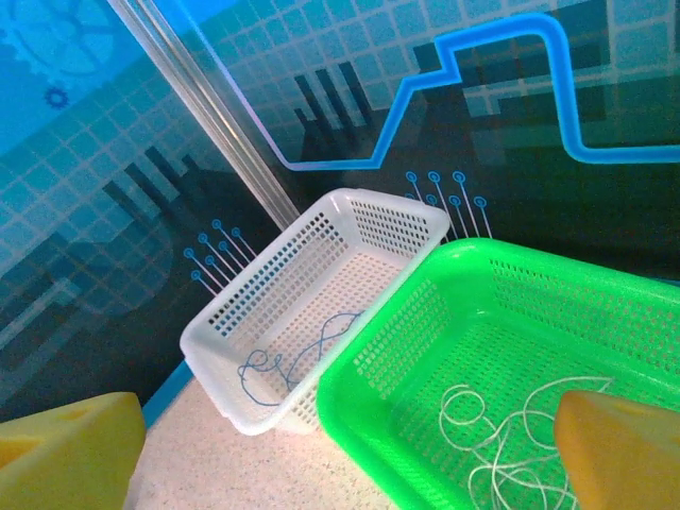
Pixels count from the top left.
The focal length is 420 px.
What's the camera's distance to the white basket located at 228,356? roughly 61.8 cm
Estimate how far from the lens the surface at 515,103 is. roughly 40.5 cm
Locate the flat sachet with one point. not found
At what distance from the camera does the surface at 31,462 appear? roughly 6.4 cm
